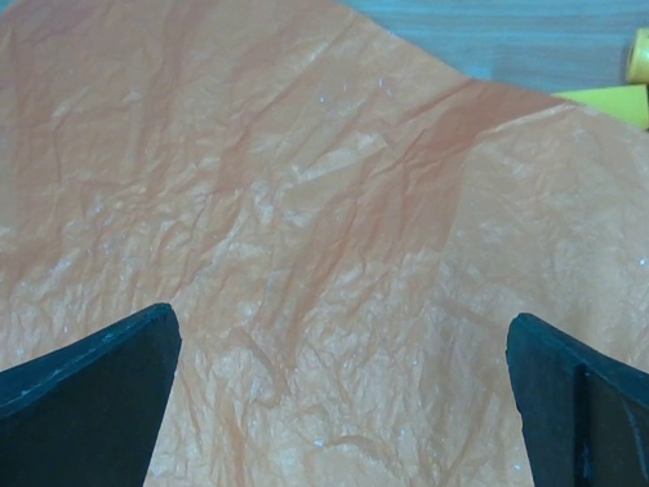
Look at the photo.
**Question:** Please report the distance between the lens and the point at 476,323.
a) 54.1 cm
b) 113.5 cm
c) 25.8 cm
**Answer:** c

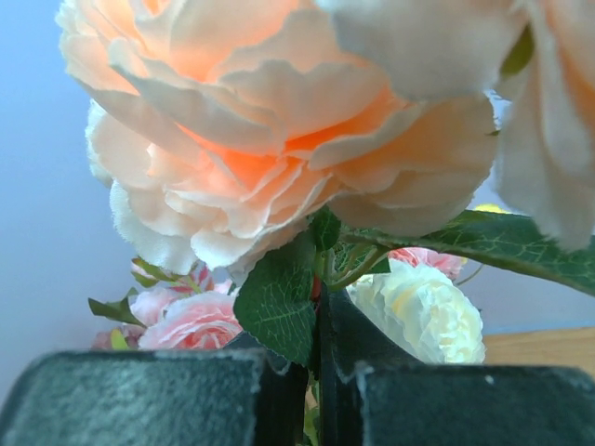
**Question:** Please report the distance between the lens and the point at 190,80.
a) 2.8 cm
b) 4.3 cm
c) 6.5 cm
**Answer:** c

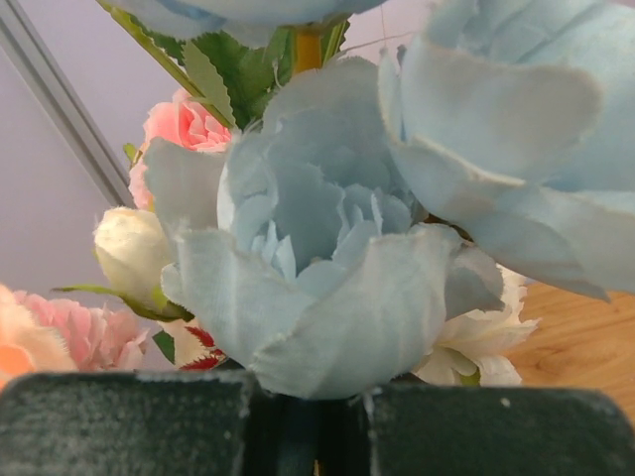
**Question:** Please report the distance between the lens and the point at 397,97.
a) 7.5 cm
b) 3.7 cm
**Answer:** a

